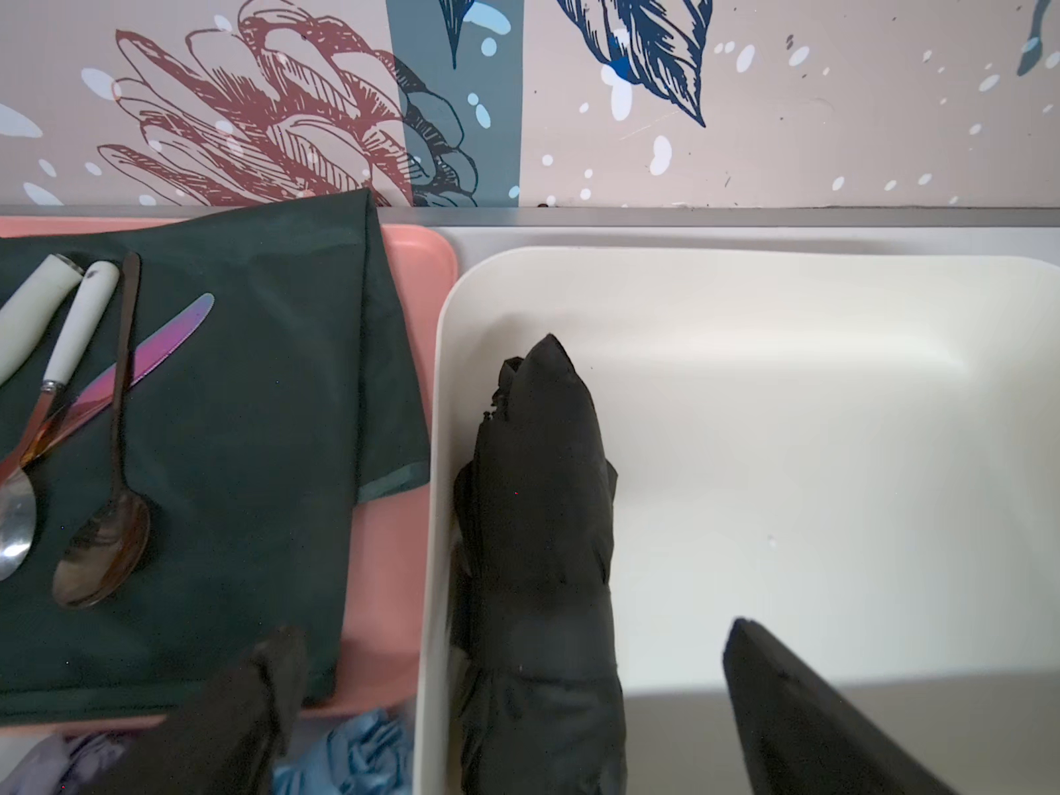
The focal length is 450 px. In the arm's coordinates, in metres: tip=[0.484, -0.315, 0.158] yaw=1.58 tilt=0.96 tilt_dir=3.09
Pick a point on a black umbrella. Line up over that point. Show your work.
Black umbrella: pixel (543, 705)
Spot straight below the gripper: (497, 640)
Error right in the picture: about 0.017 m
Error up in the picture: about -0.019 m
Picture right, in the arm's axes = (cos(yaw), sin(yaw)) = (cos(1.58), sin(1.58)) = (-0.009, 1.000)
Picture up, in the arm's axes = (-sin(yaw), cos(yaw)) = (-1.000, -0.009)
Move = error right * picture right + error up * picture up = 0.017 * (-0.009, 1.000) + (-0.019) * (-1.000, -0.009) = (0.019, 0.017) m
Goal = tip + move = (0.484, -0.315) + (0.019, 0.017) = (0.503, -0.298) m
Distance to move = sqrt(0.019^2 + 0.017^2) = 0.025 m
Already lined up (within 0.02 m)? 0.025 >= 0.02, so no
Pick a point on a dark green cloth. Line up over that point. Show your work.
Dark green cloth: pixel (273, 423)
Spot straight below the gripper: (497, 640)
Error right in the picture: about -0.123 m
Error up in the picture: about 0.099 m
Picture right, in the arm's axes = (cos(yaw), sin(yaw)) = (cos(1.58), sin(1.58)) = (-0.009, 1.000)
Picture up, in the arm's axes = (-sin(yaw), cos(yaw)) = (-1.000, -0.009)
Move = error right * picture right + error up * picture up = -0.123 * (-0.009, 1.000) + 0.099 * (-1.000, -0.009) = (-0.098, -0.124) m
Goal = tip + move = (0.484, -0.315) + (-0.098, -0.124) = (0.386, -0.439) m
Distance to move = sqrt((-0.098)^2 + (-0.124)^2) = 0.158 m
Already lined up (within 0.02 m)? 0.158 >= 0.02, so no
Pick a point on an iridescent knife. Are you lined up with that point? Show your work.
Iridescent knife: pixel (159, 349)
Spot straight below the gripper: (497, 640)
Error right in the picture: about -0.203 m
Error up in the picture: about 0.145 m
Picture right, in the arm's axes = (cos(yaw), sin(yaw)) = (cos(1.58), sin(1.58)) = (-0.009, 1.000)
Picture up, in the arm's axes = (-sin(yaw), cos(yaw)) = (-1.000, -0.009)
Move = error right * picture right + error up * picture up = -0.203 * (-0.009, 1.000) + 0.145 * (-1.000, -0.009) = (-0.143, -0.204) m
Goal = tip + move = (0.484, -0.315) + (-0.143, -0.204) = (0.341, -0.519) m
Distance to move = sqrt((-0.143)^2 + (-0.204)^2) = 0.249 m
Lined up (within 0.02 m)? 0.249 >= 0.02, so no
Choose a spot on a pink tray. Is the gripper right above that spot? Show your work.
Pink tray: pixel (379, 605)
Spot straight below the gripper: (497, 640)
Error right in the picture: about -0.055 m
Error up in the picture: about 0.015 m
Picture right, in the arm's axes = (cos(yaw), sin(yaw)) = (cos(1.58), sin(1.58)) = (-0.009, 1.000)
Picture up, in the arm's axes = (-sin(yaw), cos(yaw)) = (-1.000, -0.009)
Move = error right * picture right + error up * picture up = -0.055 * (-0.009, 1.000) + 0.015 * (-1.000, -0.009) = (-0.015, -0.055) m
Goal = tip + move = (0.484, -0.315) + (-0.015, -0.055) = (0.469, -0.370) m
Distance to move = sqrt((-0.015)^2 + (-0.055)^2) = 0.057 m
Lined up (within 0.02 m)? 0.057 >= 0.02, so no
